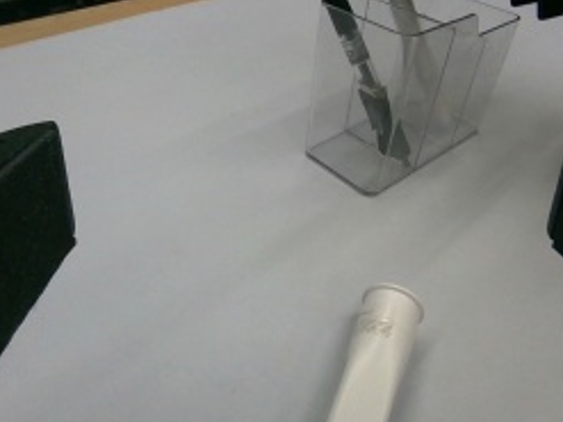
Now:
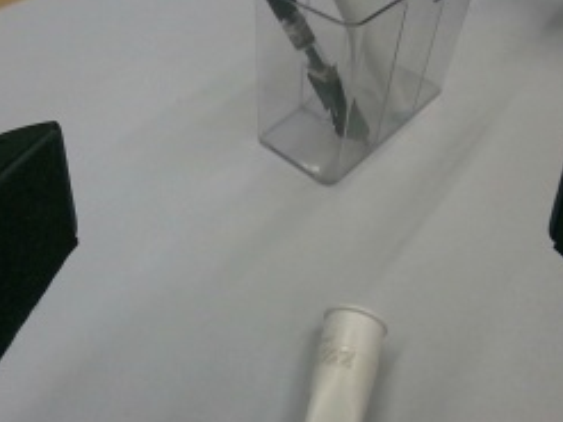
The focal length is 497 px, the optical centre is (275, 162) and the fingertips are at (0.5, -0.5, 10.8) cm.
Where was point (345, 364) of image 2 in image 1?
[384, 333]
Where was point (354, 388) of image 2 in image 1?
[392, 356]
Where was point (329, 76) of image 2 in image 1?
[379, 93]
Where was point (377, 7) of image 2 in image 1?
[429, 26]
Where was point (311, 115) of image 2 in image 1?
[356, 138]
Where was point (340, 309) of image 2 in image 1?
[380, 287]
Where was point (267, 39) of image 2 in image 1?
[324, 60]
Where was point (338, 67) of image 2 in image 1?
[388, 87]
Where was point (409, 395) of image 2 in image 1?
[442, 381]
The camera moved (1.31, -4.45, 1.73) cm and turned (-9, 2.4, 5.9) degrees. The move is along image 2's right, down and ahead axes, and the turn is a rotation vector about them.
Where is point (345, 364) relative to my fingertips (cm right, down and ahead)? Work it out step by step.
Same point in image 1: (384, 333)
Lens distortion: small
Without the rotation = (384, 333) rotated by (9, -2.4, -5.9) degrees = (371, 238)
Shift in y = 238 - 364 = -126 px
Pixels from centre = 238 - 162 = 76 px
Depth = (focal length · move down - pixels from centre · move ahead) / shift = (497 · (-4.45) - 76 · 1.73) / (-126) = (-2211.65 - 131.48) / (-126) = -2343.13 / (-126) = 18.6 cm
Right of the camera = (x - centre x) · depth / focal length = (345 - 275) · 18.6 / 497 = 2.6 cm
Down from the camera = (y - centre y) · depth / focal length = (364 - 162) · 18.6 / 497 = 7.6 cm
Offset = (right, down, depth) - fingertips = (2.6, 7.6, 18.6) - (0.5, -0.5, 10.8) = (2.1, 8.1, 7.8) cm
Between the fingers? no
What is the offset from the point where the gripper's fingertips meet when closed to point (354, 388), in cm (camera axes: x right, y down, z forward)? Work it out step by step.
Same point in image 1: (392, 356)
Lens distortion: small
Without the rotation = (392, 356) rotated by (9, -2.4, -5.9) degrees = (380, 258)
Shift in y = 258 - 388 = -130 px
Pixels from centre = 258 - 162 = 96 px
Depth = (focal length · move down - pixels from centre · move ahead) / shift = (497 · (-4.45) - 96 · 1.73) / (-130) = (-2211.65 - 166.08) / (-130) = -2377.73 / (-130) = 18.3 cm
Right of the camera = (x - centre x) · depth / focal length = (354 - 275) · 18.3 / 497 = 2.9 cm
Down from the camera = (y - centre y) · depth / focal length = (388 - 162) · 18.3 / 497 = 8.3 cm
Offset = (right, down, depth) - fingertips = (2.9, 8.3, 18.3) - (0.5, -0.5, 10.8) = (2.4, 8.8, 7.5) cm
Between the fingers? no
